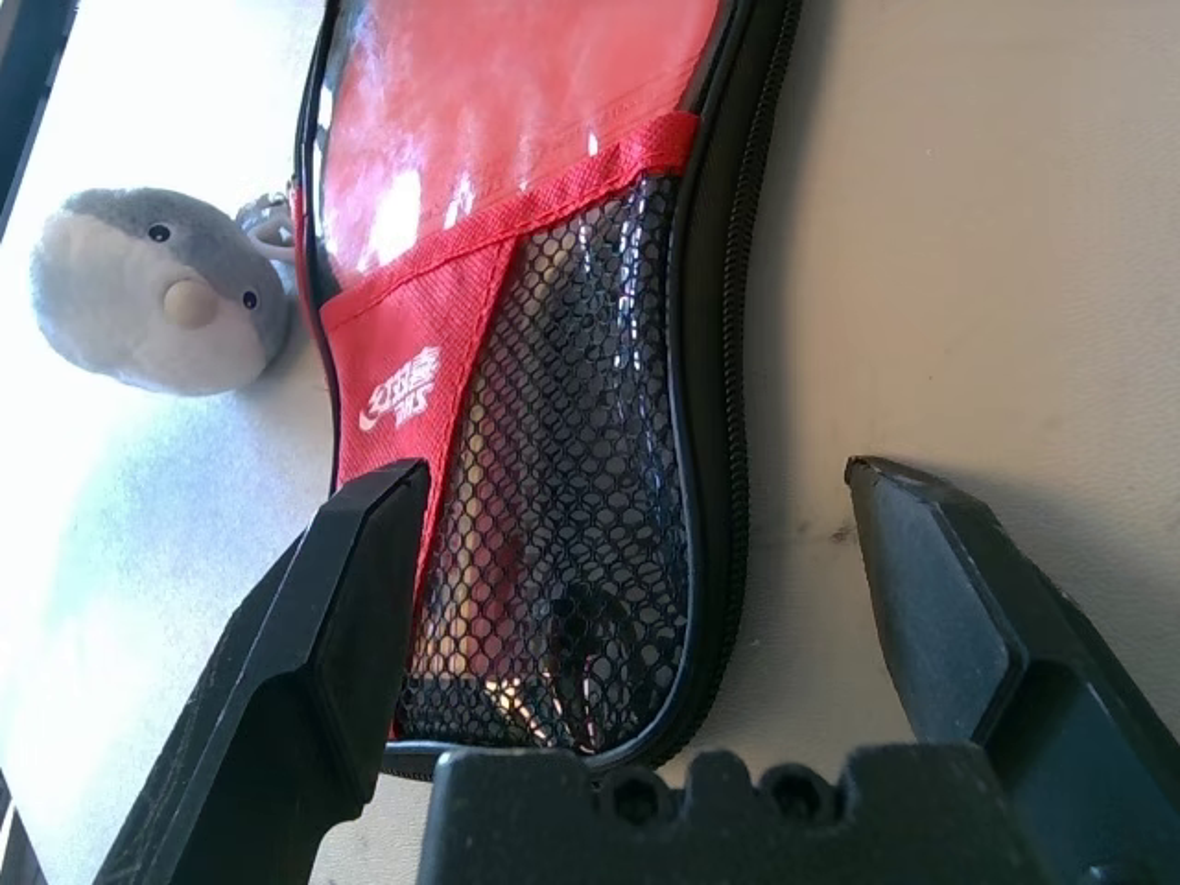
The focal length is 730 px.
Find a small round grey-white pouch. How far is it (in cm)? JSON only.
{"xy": [159, 294], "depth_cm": 22.6}
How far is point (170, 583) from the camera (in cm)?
29.5
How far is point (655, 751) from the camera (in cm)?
13.1
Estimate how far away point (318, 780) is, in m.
0.08
